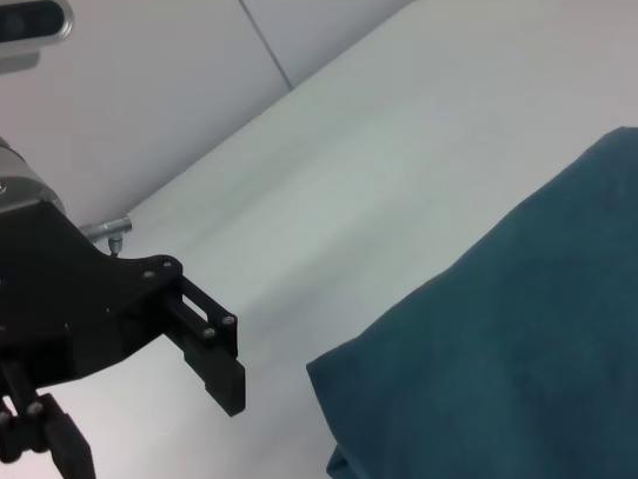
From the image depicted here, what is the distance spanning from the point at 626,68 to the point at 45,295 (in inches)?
15.51

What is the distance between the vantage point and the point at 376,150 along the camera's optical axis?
575 mm

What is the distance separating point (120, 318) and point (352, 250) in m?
0.236

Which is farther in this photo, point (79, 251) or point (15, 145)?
point (15, 145)

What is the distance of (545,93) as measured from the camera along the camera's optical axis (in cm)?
50.6

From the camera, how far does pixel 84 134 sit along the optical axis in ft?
2.512

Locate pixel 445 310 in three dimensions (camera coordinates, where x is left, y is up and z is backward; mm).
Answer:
(-67, -37, -380)

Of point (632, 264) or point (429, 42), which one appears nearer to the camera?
point (632, 264)

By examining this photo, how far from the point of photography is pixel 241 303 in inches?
19.70

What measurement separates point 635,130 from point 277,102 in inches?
17.33

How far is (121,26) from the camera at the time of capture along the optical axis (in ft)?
2.448

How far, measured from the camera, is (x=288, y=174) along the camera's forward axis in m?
0.626

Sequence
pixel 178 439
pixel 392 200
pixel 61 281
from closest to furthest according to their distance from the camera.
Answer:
pixel 61 281, pixel 178 439, pixel 392 200

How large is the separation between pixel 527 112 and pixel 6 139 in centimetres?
53.2

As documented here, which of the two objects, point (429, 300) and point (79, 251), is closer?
point (79, 251)

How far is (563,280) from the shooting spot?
356mm

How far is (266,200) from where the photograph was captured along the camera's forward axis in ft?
2.000

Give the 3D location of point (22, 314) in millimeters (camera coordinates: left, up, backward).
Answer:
(108, -27, -260)

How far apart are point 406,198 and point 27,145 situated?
0.458 meters

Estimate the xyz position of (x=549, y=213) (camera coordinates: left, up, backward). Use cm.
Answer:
(-12.7, 1.4, -39.9)

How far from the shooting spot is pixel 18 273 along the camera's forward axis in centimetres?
28.0

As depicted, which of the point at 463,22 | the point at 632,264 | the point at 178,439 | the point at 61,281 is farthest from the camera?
the point at 463,22

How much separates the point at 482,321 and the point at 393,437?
2.96 inches
